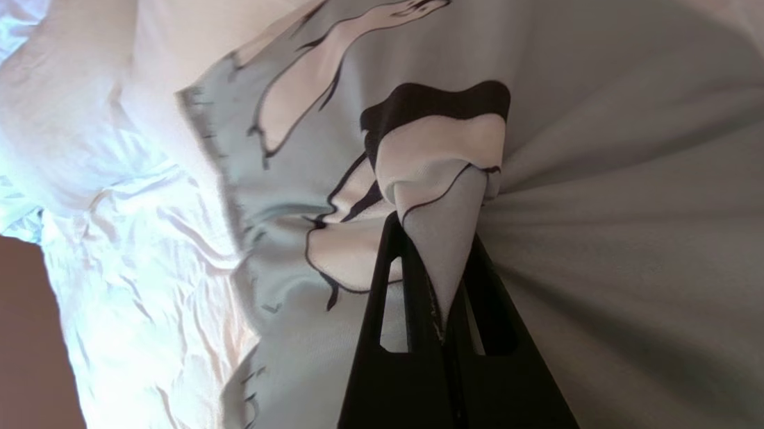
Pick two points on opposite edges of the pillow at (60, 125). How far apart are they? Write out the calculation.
True size ≈ 49.3 cm
Endpoints: (41, 22), (76, 212)
Size in pixels = √((76 − 41)² + (212 − 22)²) = 193 px
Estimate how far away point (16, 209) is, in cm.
139.9
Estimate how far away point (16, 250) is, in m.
2.14
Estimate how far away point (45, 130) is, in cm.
100.2
